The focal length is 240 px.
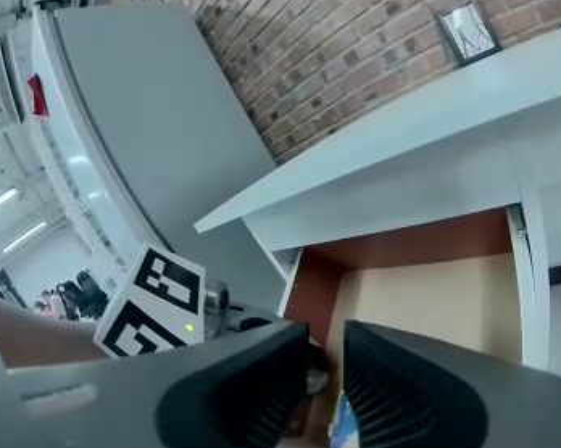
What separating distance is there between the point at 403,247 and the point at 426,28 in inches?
23.16

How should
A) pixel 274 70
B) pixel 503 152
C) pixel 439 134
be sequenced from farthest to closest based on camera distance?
pixel 274 70 → pixel 503 152 → pixel 439 134

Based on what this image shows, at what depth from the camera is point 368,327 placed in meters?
0.10

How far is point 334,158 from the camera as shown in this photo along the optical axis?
0.14 m

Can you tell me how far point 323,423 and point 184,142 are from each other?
2.459ft

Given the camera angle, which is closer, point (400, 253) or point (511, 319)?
point (511, 319)

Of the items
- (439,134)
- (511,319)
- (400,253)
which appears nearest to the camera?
(439,134)

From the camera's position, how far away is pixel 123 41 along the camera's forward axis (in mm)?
591

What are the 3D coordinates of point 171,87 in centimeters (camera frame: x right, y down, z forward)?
(-35.8, -42.0, 69.0)

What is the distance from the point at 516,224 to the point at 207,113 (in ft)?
2.78

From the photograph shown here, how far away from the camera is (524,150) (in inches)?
4.10

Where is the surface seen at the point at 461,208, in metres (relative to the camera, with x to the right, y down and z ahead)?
(0.137, -0.010, 0.153)

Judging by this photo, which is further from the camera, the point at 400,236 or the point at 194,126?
the point at 194,126

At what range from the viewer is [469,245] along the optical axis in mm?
230

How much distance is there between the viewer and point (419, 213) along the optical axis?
178 millimetres

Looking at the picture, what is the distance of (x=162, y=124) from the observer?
0.66 meters

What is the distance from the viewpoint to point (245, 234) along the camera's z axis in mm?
786

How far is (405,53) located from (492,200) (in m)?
0.60

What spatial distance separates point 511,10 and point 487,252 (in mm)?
604

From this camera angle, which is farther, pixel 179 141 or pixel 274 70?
pixel 274 70

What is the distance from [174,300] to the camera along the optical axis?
17.3 cm

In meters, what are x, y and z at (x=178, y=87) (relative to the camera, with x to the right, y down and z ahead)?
(-0.343, -0.429, 0.706)

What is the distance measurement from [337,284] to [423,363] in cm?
35.8
